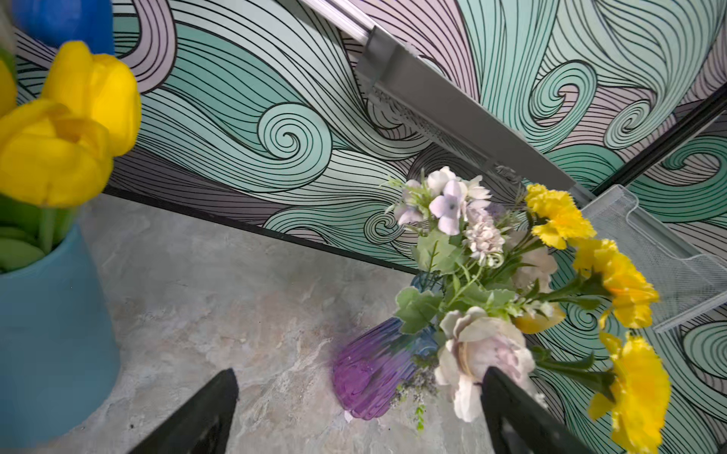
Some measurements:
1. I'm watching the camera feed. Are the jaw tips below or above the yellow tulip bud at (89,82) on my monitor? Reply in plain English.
The jaw tips appear below the yellow tulip bud at (89,82) in the picture.
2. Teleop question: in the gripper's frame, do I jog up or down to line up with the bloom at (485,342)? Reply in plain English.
In the gripper frame, the vertical direction toward the bloom at (485,342) is down.
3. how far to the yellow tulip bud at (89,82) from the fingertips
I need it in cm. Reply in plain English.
From the end effector fingertips to the yellow tulip bud at (89,82) it is 16.6 cm.
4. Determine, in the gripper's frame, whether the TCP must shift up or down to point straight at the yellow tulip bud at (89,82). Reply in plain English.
In the gripper's frame, the vertical direction toward the yellow tulip bud at (89,82) is up.
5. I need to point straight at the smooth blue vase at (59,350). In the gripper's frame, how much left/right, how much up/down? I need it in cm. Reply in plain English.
Aligning the claw with the smooth blue vase at (59,350) in the gripper's own frame takes 20.8 cm to the left and 6.0 cm down.
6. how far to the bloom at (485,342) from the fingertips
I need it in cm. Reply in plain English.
From the end effector fingertips to the bloom at (485,342) it is 10.4 cm.
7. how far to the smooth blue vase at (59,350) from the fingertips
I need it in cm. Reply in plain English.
From the end effector fingertips to the smooth blue vase at (59,350) it is 22.4 cm.
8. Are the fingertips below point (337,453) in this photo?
No.
